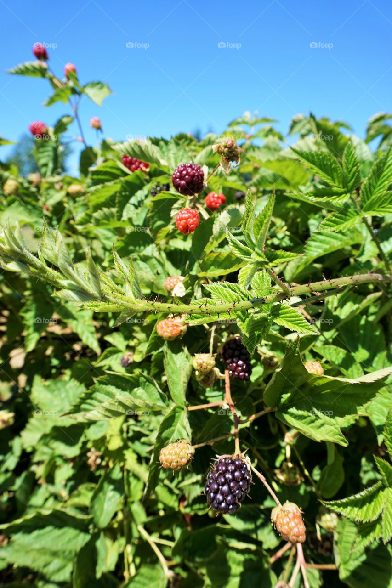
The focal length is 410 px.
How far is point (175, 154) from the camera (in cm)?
27.8
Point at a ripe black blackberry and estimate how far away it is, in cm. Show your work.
Position in the image: (228, 484)
Opposite edges: (219, 512), (237, 455)
Span in pixels = √((237 − 219)² + (512 − 455)²) = 60 px
True span ≈ 2.7 cm
Depth = focal length × true span ÷ span in pixels = 410 × 2.7 ÷ 60 = 18.4 cm
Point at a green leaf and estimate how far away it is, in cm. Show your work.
Position in the image: (119, 397)
Opposite edges: (67, 413), (159, 390)
Span in pixels = √((159 − 67)² + (413 − 390)²) = 95 px
True span ≈ 5.2 cm
Depth = focal length × true span ÷ span in pixels = 410 × 5.2 ÷ 95 = 22.4 cm
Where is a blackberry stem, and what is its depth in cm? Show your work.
Position in the image: (266, 485)
Opposite edges: (251, 464), (281, 506)
Span in pixels = √((281 − 251)² + (506 − 464)²) = 52 px
True span ≈ 2.3 cm
Depth = focal length × true span ÷ span in pixels = 410 × 2.3 ÷ 52 = 18.1 cm
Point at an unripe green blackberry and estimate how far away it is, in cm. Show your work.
Position in the image: (289, 522)
Opposite edges: (280, 505), (299, 543)
Span in pixels = √((299 − 280)² + (543 − 505)²) = 42 px
True span ≈ 1.9 cm
Depth = focal length × true span ÷ span in pixels = 410 × 1.9 ÷ 42 = 18.5 cm
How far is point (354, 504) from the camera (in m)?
0.193
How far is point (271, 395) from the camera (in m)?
0.197
